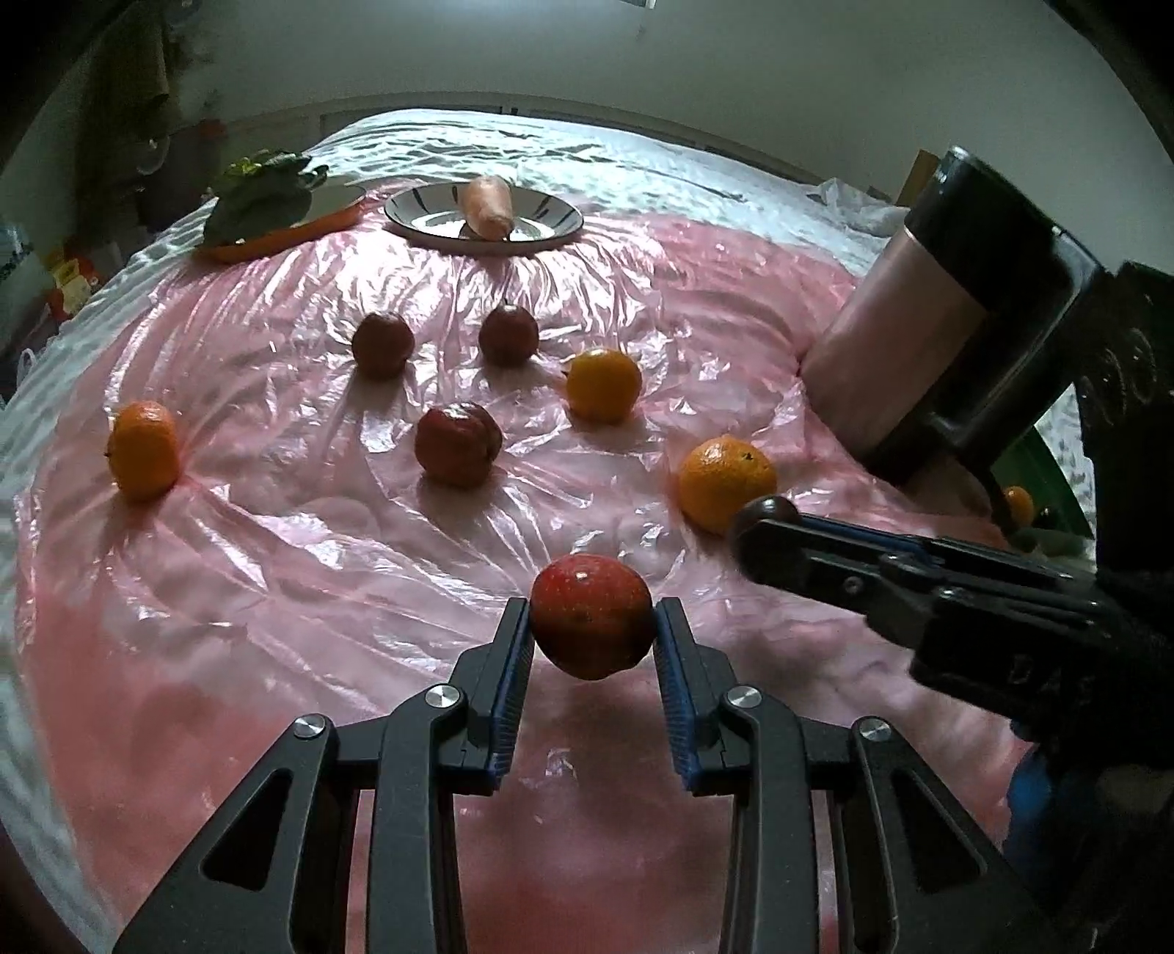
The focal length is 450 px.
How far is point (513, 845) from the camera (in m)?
0.090
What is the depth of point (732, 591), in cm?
16.5
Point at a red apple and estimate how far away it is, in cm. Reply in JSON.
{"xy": [591, 615], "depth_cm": 10.2}
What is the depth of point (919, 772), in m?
0.049
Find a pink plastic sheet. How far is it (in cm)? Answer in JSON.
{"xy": [294, 558], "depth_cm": 13.6}
